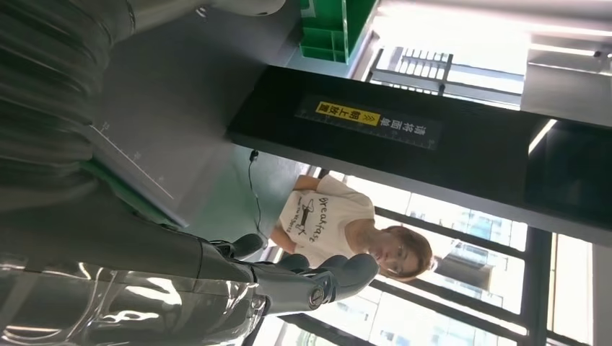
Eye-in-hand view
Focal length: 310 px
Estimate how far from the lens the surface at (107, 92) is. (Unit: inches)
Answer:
11.6 inches
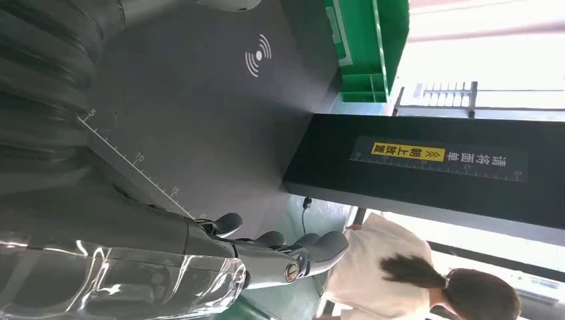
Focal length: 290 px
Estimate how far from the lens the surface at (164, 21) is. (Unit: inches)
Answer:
10.1 inches
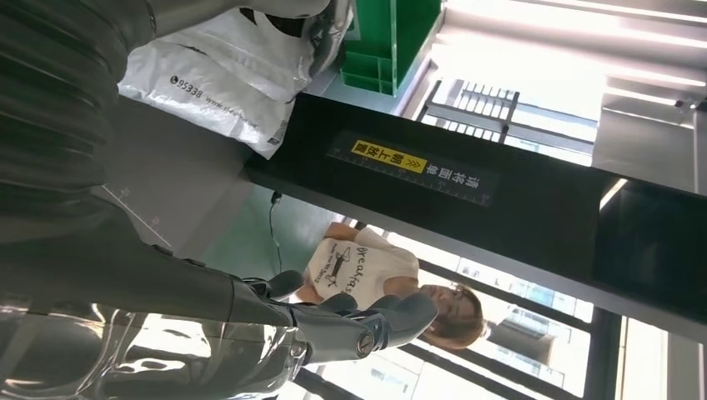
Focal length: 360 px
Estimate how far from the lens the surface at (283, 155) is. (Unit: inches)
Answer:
18.4 inches
